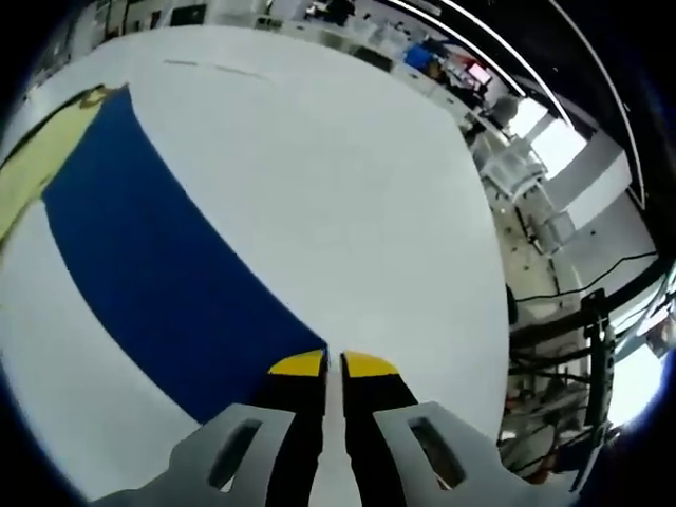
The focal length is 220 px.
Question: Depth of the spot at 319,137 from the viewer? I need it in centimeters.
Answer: 22.5

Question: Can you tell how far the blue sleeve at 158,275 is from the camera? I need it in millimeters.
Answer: 106

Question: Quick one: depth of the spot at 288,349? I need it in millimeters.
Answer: 119

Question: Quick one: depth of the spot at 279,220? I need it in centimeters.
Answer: 15.7

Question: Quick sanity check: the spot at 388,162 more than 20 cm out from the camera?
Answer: yes

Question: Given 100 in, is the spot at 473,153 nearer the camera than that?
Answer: yes

